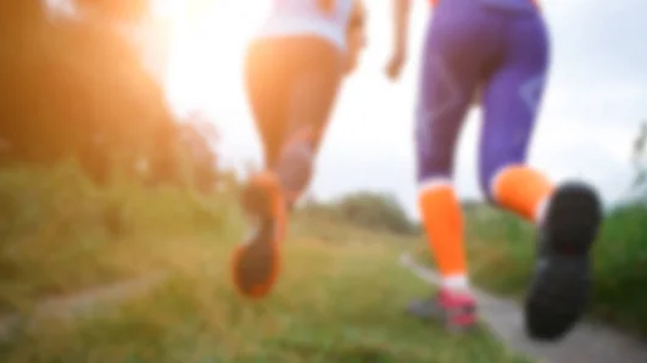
> What's the range from the camera to pixel <429, 63>?
6.6 feet
> How far into the scene is the orange sock at <445, 232>, counting from the camera?
7.2 feet
> how far is it the orange sock at <445, 232> to pixel <272, 50>
2.3 feet
> How far does pixel <620, 301> sit from pixel <489, 150>?
2.6 feet
